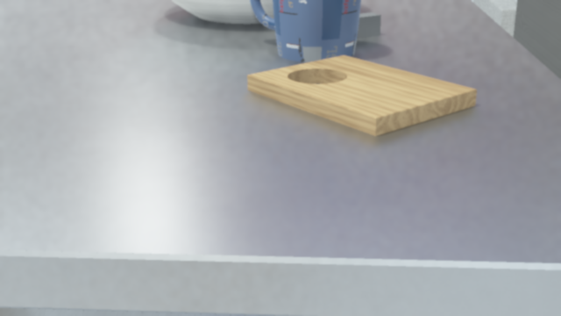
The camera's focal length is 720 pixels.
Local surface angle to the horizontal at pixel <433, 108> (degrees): 90 degrees
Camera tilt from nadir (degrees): 69 degrees
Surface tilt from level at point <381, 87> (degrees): 0 degrees
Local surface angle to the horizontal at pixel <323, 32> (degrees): 85 degrees
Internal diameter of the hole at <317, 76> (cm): 5 cm
